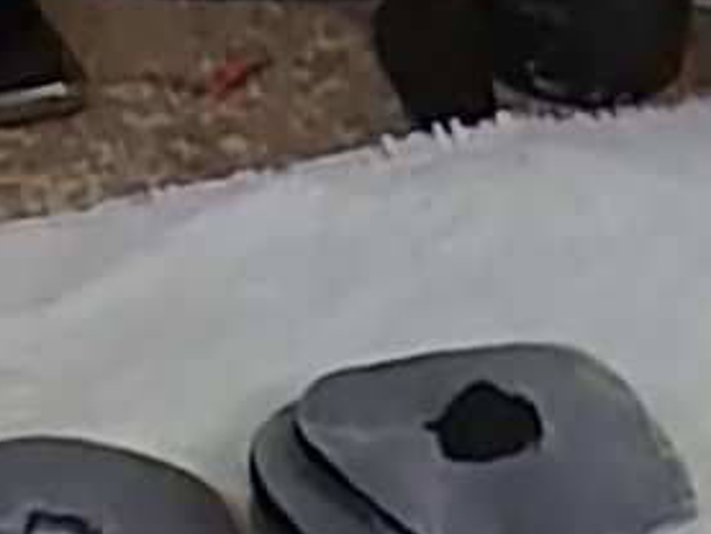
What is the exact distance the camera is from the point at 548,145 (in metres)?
0.57

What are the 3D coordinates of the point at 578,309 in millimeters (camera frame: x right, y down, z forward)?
(60, 12, 516)

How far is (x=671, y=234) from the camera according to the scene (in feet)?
1.78

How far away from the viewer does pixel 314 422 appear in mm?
434

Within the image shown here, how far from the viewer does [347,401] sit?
446 millimetres

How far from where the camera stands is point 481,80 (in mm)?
630

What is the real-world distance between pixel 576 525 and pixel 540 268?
12.6 cm

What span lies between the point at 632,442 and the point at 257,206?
5.98 inches

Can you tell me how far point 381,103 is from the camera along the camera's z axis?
2.023 ft

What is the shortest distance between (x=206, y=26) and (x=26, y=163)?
0.358 ft

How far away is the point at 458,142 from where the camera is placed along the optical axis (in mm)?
576

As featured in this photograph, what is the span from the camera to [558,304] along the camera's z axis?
51.7 centimetres

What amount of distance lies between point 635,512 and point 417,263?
133 millimetres

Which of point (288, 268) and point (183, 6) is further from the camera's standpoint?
point (183, 6)

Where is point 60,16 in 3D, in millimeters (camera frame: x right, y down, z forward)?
(-103, -87, 653)

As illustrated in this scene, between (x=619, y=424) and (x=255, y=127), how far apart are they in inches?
7.87

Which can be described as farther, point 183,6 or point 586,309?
point 183,6

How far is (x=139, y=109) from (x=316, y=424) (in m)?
0.20

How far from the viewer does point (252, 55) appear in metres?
0.63

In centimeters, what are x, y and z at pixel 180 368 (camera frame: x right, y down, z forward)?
(-4.5, 2.6, 48.4)
